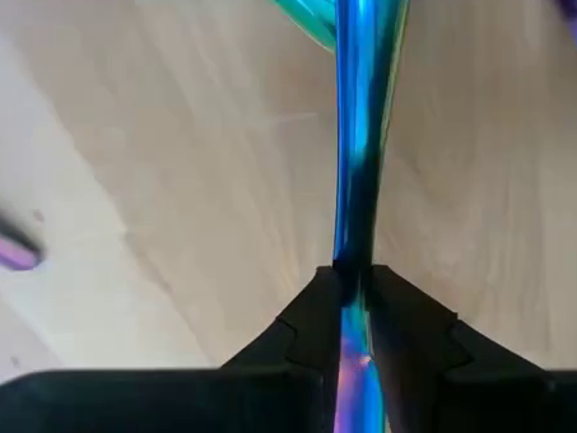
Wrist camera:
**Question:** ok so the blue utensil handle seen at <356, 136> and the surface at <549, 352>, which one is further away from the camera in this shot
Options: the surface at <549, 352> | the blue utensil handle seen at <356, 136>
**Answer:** the surface at <549, 352>

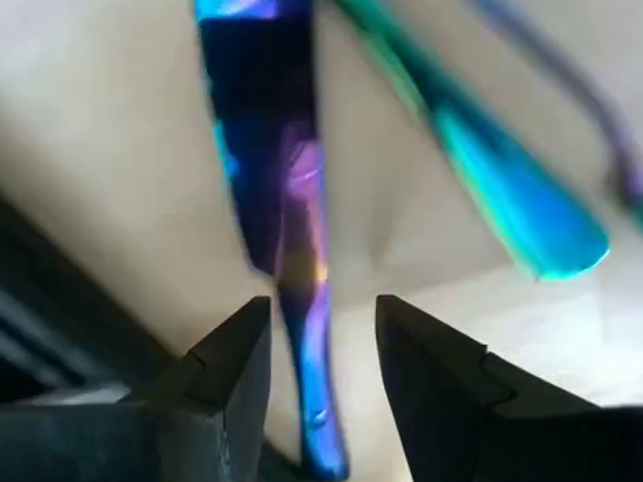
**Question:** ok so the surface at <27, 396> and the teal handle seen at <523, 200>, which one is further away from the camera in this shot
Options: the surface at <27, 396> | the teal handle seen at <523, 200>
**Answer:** the surface at <27, 396>

